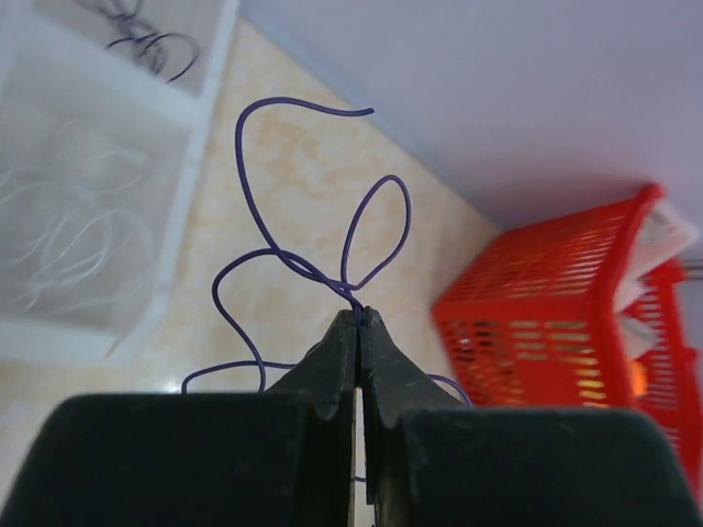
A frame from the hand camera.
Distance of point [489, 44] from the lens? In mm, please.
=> 412 mm
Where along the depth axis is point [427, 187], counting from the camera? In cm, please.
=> 61.5 cm
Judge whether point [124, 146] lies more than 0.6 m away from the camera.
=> No
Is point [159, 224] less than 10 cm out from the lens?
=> No
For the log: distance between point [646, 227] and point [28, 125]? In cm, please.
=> 67.8 cm
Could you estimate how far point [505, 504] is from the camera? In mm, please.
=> 29 mm
